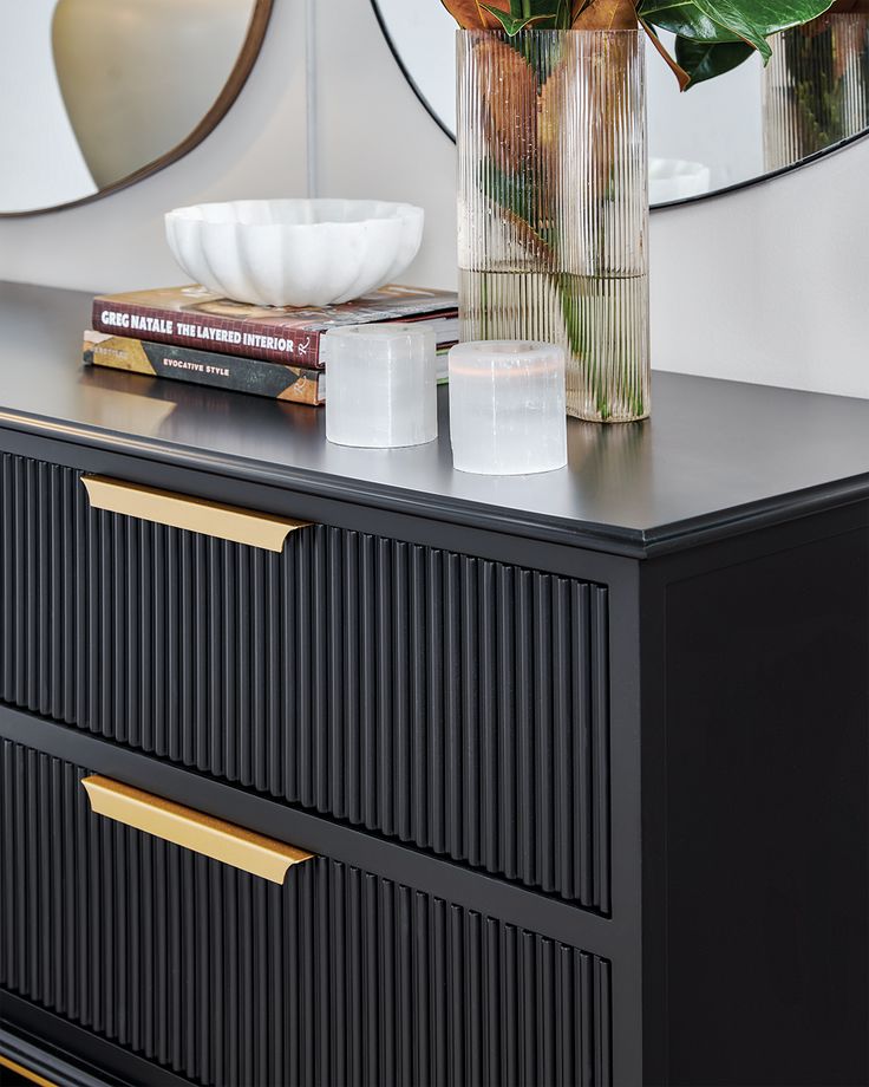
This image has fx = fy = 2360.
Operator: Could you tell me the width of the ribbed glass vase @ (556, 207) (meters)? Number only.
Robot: 0.13
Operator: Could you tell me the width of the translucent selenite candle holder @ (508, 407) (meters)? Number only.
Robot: 0.07
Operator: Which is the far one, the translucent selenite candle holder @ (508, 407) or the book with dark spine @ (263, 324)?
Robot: book with dark spine
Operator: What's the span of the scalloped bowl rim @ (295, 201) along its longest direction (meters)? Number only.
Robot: 0.20
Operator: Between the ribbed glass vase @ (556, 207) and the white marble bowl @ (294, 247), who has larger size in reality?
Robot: ribbed glass vase
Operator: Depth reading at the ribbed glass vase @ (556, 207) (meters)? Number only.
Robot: 1.61
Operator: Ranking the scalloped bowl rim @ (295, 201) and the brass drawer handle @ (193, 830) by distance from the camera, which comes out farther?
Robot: scalloped bowl rim
